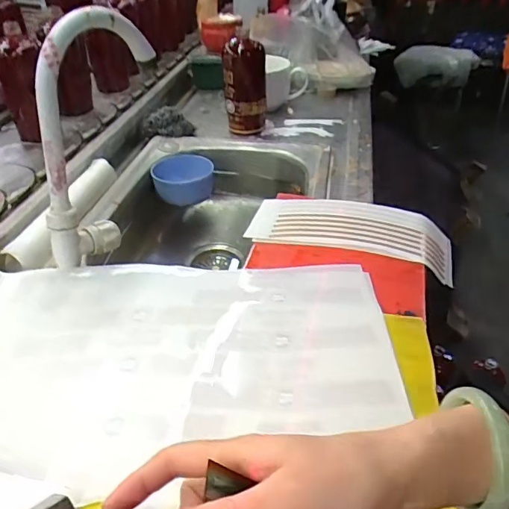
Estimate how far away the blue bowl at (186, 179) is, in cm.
85.0
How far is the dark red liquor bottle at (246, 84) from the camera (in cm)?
88.3
